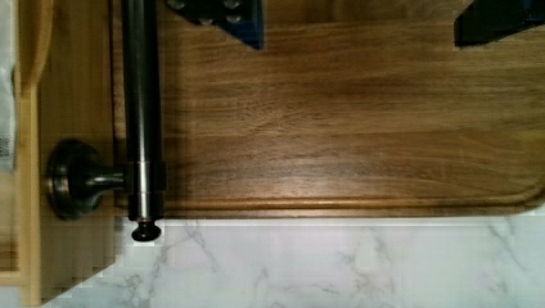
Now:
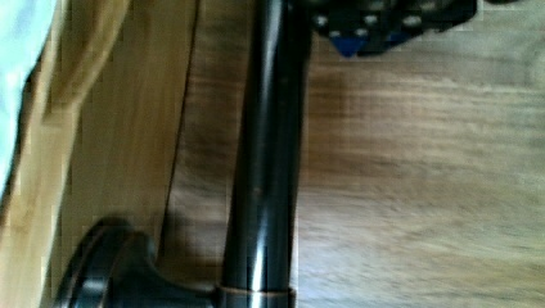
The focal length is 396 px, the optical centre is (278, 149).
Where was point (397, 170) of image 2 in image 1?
[249, 90]
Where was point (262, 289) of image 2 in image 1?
[145, 159]
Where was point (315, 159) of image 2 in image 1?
[198, 90]
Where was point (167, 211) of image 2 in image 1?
[115, 134]
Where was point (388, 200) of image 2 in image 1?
[244, 109]
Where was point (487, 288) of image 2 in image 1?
[305, 151]
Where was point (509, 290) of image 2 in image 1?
[318, 151]
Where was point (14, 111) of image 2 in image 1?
[11, 89]
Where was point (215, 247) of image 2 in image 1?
hidden
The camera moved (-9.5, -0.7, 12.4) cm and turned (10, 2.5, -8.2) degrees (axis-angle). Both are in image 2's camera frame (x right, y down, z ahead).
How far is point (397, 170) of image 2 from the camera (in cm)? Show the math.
Match in image 1: (249, 90)
Lens distortion: small
Without the rotation = (249, 90) rotated by (-10, -2.5, 8.2) degrees = (236, 155)
Shift in x = 236 − 397 = -161 px
Pixels from centre = 236 − 278 = -42 px
Depth = (focal length × move right − pixels from centre × move ahead) / shift = (396 × (-9.5) − (-42) × 12.4) / (-161) = (-3762 − (-520.8)) / (-161) = -3241.2 / (-161) = 20.1 cm
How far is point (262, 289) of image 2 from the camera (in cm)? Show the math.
Match in image 1: (145, 159)
Lens distortion: small
Without the rotation = (145, 159) rotated by (-10, -2.5, 8.2) degrees = (118, 208)
Shift in x = 118 − 262 = -144 px
Pixels from centre = 118 − 278 = -160 px
Depth = (focal length × move right − pixels from centre × move ahead) / shift = (396 × (-9.5) − (-160) × 12.4) / (-144) = (-3762 − (-1984)) / (-144) = -1778 / (-144) = 12.3 cm
